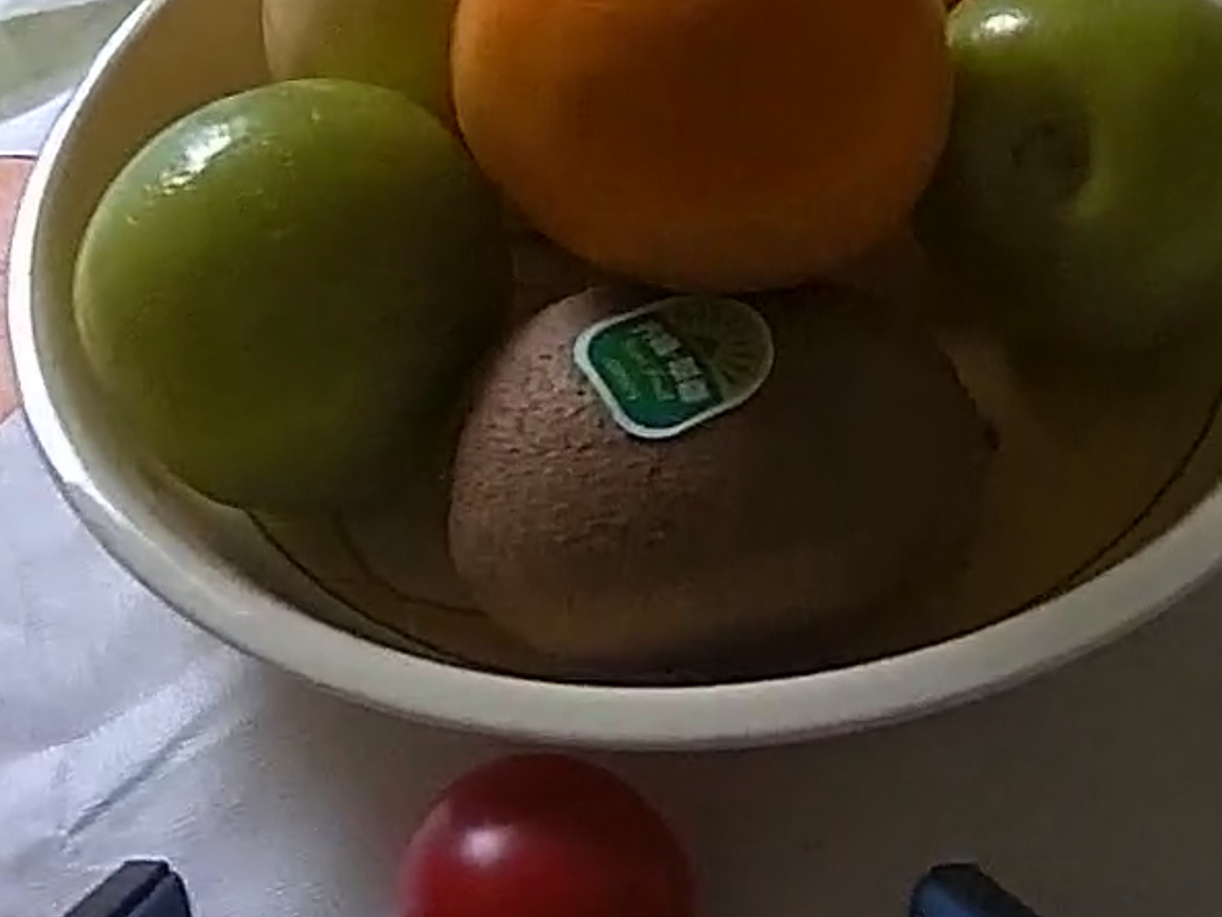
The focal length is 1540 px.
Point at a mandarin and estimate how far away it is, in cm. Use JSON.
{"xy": [696, 44], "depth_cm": 15.6}
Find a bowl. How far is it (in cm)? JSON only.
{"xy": [1132, 482], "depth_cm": 19.0}
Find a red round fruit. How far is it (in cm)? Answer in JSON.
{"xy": [545, 893], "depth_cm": 15.9}
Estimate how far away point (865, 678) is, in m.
0.154
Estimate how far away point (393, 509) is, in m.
0.190
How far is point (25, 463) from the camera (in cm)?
23.7
